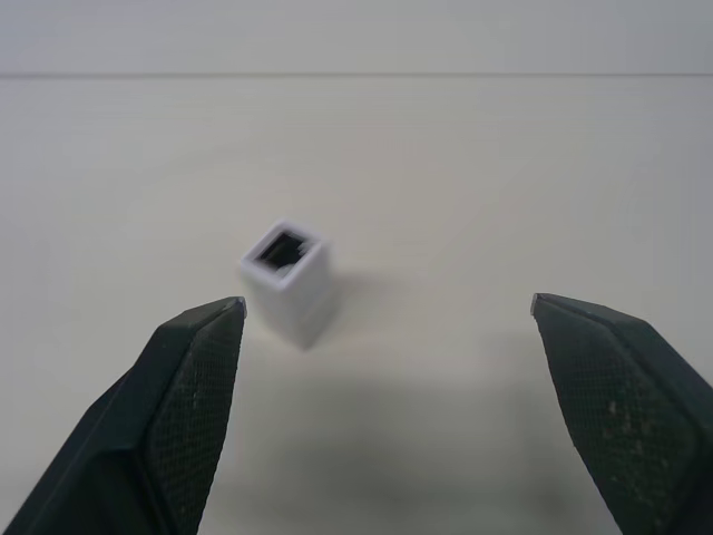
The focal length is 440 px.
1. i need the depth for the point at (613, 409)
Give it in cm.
7.1cm.
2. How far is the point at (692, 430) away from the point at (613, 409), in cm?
1.4cm.
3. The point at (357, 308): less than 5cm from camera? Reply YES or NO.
NO.
